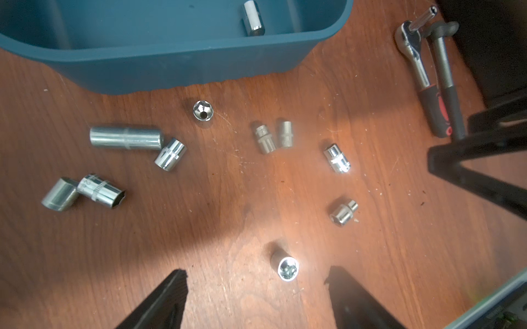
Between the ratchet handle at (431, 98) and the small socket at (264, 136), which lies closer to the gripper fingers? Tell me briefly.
It's the small socket.
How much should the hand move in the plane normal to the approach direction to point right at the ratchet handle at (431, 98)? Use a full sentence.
It's 223 mm to the right and 54 mm up in the gripper's frame.
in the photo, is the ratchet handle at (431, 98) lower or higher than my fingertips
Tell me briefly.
In the photo, the ratchet handle at (431, 98) appears higher than the fingertips.
